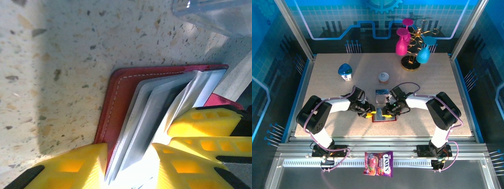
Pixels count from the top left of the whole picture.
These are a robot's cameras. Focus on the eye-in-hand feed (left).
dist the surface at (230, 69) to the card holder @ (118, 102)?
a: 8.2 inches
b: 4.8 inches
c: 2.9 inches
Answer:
a
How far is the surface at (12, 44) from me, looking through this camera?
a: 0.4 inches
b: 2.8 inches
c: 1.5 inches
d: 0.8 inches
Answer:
c
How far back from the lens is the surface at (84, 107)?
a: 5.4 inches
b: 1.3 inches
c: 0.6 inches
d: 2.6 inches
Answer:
d
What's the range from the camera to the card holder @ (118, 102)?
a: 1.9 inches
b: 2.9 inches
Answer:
b
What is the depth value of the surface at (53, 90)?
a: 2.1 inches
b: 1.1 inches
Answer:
a
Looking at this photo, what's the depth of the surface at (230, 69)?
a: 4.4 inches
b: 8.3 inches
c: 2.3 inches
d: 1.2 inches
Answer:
b
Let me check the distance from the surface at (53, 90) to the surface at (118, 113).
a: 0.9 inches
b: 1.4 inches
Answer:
b
